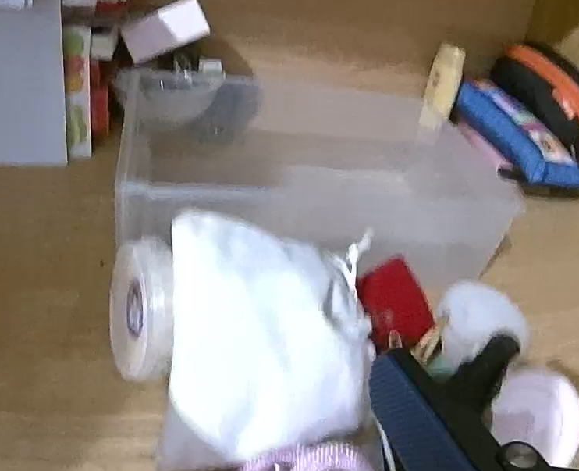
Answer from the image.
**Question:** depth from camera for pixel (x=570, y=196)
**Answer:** About 49.8 centimetres.

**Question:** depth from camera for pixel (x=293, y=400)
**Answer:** About 17.5 centimetres.

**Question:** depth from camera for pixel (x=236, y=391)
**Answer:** About 17.1 centimetres.

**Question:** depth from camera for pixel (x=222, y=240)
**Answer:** About 19.7 centimetres.

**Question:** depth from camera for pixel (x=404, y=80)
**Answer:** About 54.8 centimetres.

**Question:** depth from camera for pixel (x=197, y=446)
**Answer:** About 16.8 centimetres.

